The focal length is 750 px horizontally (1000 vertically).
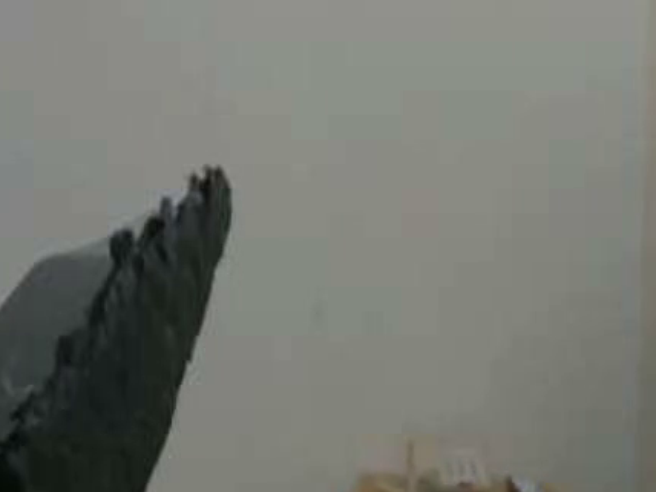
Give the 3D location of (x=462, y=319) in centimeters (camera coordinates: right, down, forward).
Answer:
(29.4, 12.0, 158.8)

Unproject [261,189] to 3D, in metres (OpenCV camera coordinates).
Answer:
(-0.129, -0.091, 1.630)

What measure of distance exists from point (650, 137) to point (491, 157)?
0.365 m

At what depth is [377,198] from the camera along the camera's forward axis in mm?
1613

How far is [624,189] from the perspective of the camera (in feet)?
5.148

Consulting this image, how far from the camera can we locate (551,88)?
5.226 feet

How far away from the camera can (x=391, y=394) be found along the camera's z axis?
1.593 m

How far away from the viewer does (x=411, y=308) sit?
1.597 metres

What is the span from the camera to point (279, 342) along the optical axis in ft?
5.294

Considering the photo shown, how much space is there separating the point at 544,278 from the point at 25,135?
110.4 cm

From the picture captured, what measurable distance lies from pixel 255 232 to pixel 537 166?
0.616 m

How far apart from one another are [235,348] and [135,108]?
16.97 inches

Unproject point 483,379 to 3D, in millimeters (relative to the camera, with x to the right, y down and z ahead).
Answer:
(339, 216, 1579)

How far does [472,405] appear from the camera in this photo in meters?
1.578

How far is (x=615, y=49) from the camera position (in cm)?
158.5

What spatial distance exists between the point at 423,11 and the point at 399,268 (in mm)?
430

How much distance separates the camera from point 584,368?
1.561 meters

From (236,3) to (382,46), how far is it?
0.317 meters
